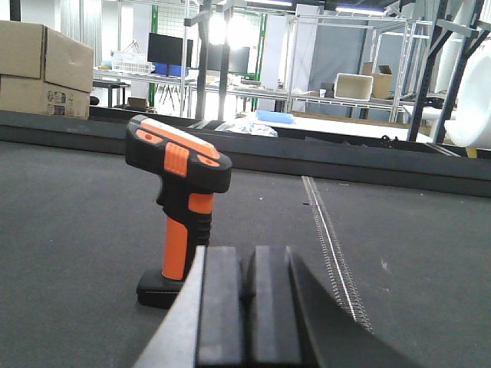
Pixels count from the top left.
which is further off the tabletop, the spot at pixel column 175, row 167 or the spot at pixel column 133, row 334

Of the spot at pixel column 175, row 167 and the spot at pixel column 133, row 334, the spot at pixel column 175, row 167 is higher.

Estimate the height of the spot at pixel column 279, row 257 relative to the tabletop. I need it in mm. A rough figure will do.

Measured up from the tabletop, the spot at pixel column 279, row 257 is at 187mm.

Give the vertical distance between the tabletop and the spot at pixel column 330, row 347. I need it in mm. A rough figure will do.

Measured up from the tabletop, the spot at pixel column 330, row 347 is at 189mm.

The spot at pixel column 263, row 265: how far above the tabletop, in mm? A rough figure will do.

Measured up from the tabletop, the spot at pixel column 263, row 265 is at 186mm.

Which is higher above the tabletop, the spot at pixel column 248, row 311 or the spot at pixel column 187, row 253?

The one that's higher is the spot at pixel column 248, row 311.

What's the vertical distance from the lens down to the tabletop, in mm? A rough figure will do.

The lens's height over the tabletop is 238mm.

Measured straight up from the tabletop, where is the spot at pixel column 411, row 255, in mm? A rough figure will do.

Relative to the tabletop, the height of the spot at pixel column 411, row 255 is 0mm.

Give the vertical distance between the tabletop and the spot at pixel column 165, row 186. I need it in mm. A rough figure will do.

The spot at pixel column 165, row 186 is 123mm above the tabletop.

